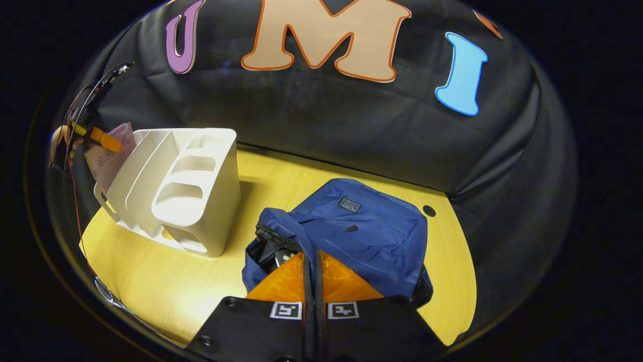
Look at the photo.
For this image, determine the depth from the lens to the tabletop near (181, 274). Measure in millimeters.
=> 215
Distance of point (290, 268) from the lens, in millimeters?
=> 111
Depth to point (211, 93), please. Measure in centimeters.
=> 38.3
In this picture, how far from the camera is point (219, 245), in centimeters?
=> 26.5
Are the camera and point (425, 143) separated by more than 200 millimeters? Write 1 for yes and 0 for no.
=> 1
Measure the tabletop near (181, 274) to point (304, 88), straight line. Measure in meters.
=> 0.537
